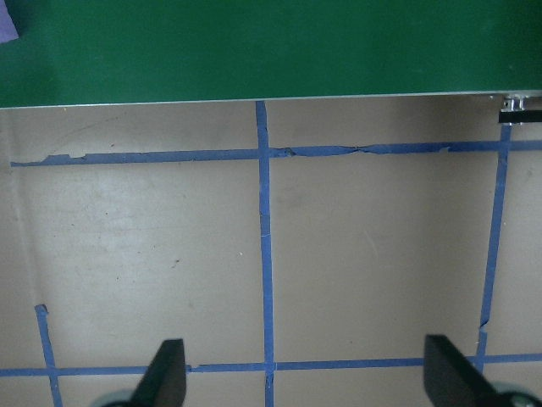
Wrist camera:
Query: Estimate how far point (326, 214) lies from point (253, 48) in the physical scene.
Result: 181 millimeters
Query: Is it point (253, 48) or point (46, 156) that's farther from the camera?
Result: point (46, 156)
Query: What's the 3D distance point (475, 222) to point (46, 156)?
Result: 442 millimeters
